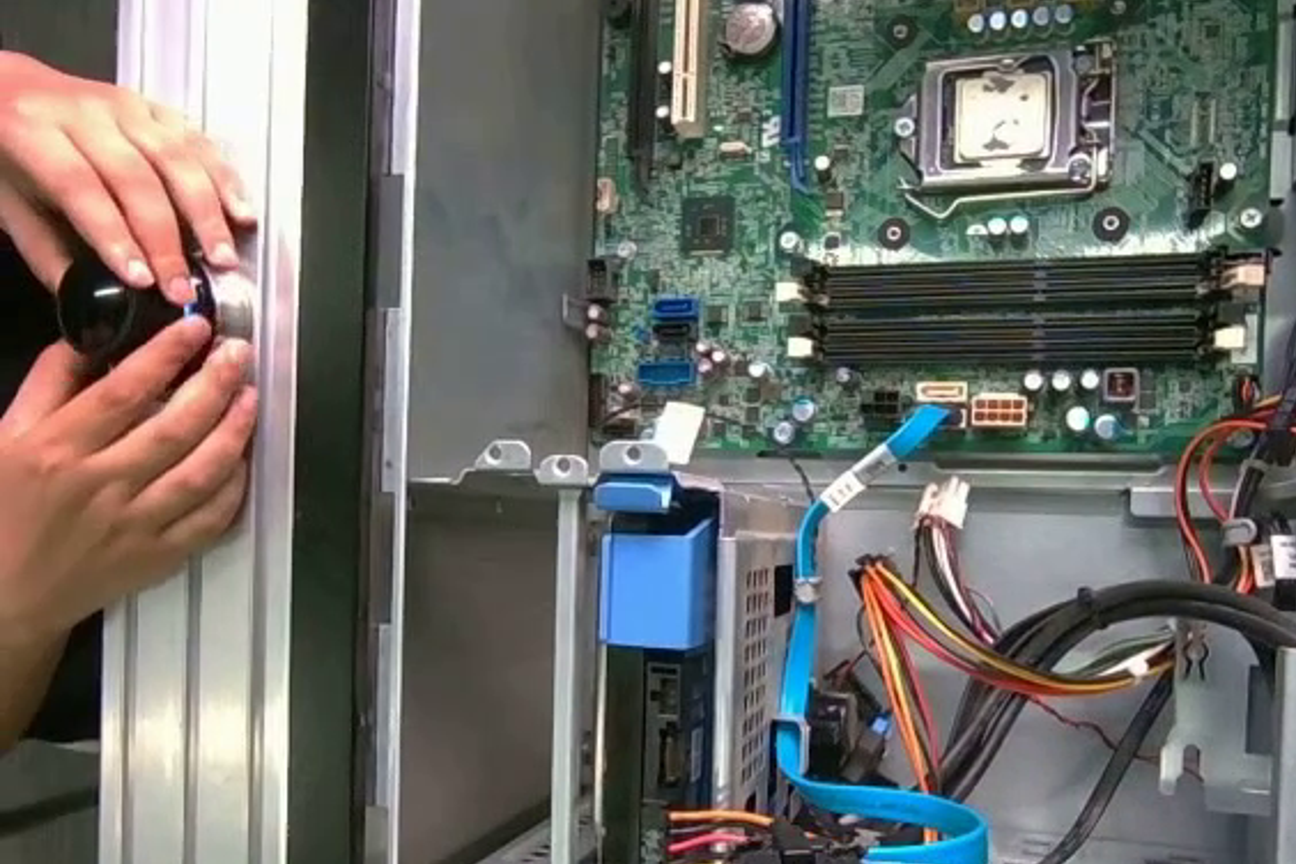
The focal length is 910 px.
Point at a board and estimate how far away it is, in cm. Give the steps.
Location: (1191, 40)
Edge pixels: (598, 216), (1269, 216)
Size in pixels = 1269 − 598 = 671 px
Real size ≈ 24.5 cm
Depth = focal length × real size ÷ size in pixels = 910 × 24.5 ÷ 671 = 33.2 cm
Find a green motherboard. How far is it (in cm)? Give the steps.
Location: (977, 196)
Edge pixels: (598, 217), (1269, 217)
Size in pixels = 1269 − 598 = 671 px
Real size ≈ 24.5 cm
Depth = focal length × real size ÷ size in pixels = 910 × 24.5 ÷ 671 = 33.2 cm
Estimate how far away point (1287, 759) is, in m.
0.174
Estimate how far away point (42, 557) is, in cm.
41.6
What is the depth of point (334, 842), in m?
0.218
